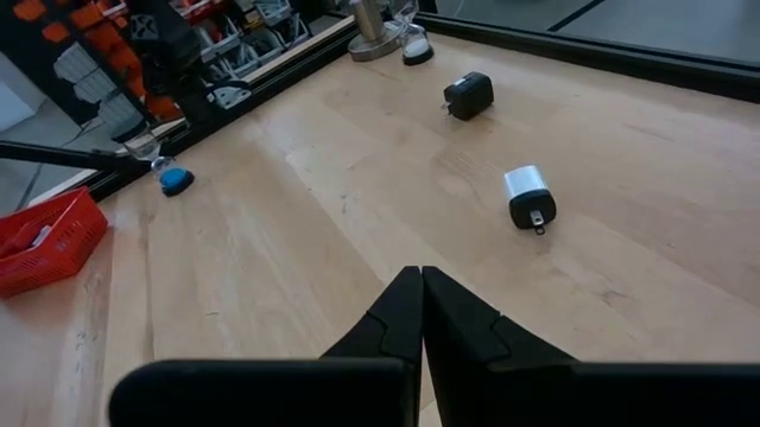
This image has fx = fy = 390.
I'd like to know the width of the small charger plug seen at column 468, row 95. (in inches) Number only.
1.9
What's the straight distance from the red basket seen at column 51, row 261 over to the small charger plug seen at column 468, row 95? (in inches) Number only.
19.7
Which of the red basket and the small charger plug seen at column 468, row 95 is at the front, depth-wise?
small charger plug
